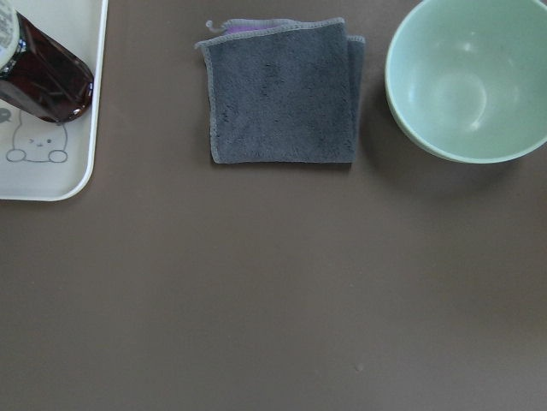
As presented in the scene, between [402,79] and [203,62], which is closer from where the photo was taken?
[402,79]

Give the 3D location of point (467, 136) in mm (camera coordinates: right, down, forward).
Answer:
(157, -55, 322)

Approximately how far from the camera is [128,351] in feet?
1.114

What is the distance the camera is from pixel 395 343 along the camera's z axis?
322 mm

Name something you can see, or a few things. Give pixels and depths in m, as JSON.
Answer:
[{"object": "grey cloth", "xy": [282, 95], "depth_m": 0.342}]

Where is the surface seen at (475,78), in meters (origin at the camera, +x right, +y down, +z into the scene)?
(0.167, -0.105, 0.328)

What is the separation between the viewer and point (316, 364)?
326 mm

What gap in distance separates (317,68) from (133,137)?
0.174 m

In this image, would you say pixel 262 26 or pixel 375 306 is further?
pixel 262 26

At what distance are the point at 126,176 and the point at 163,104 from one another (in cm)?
7.3

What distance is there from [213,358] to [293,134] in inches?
7.91

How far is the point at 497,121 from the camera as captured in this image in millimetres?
318

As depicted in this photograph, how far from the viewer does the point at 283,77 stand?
1.128 feet

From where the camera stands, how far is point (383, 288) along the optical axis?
32.7 cm

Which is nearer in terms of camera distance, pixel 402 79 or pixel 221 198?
pixel 402 79

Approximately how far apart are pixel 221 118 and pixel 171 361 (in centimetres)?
21.3

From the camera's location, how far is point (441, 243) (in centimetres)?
32.7

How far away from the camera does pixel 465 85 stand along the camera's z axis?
1.081ft
